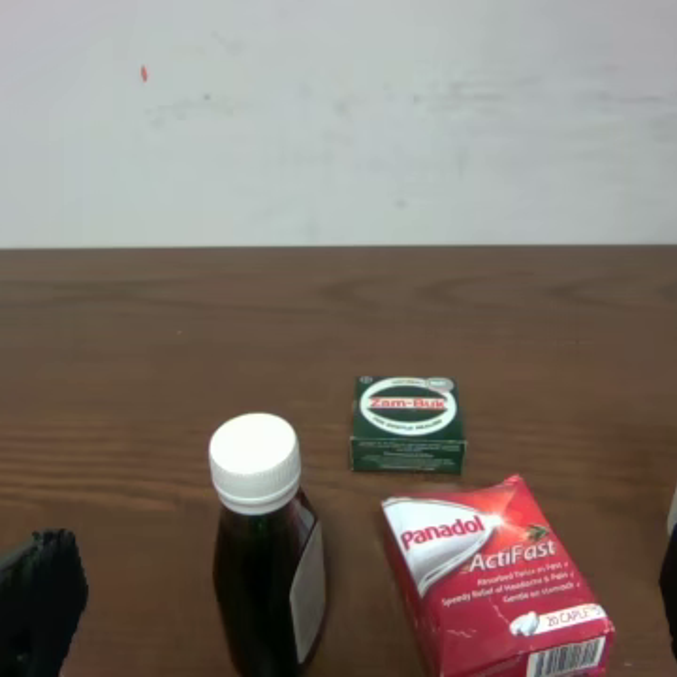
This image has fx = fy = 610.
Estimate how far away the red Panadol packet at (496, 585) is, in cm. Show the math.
Real span: about 6.9 cm
Endpoints: (407, 601), (578, 571)
Span in the image = sqrt((578 - 407)^2 + (601 - 571)^2) = 174 px
Depth = focal length * real span / span in the image = 610 * 6.9 / 174 = 24.2 cm
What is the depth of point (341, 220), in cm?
60.7
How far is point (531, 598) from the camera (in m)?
0.235
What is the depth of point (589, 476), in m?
0.339
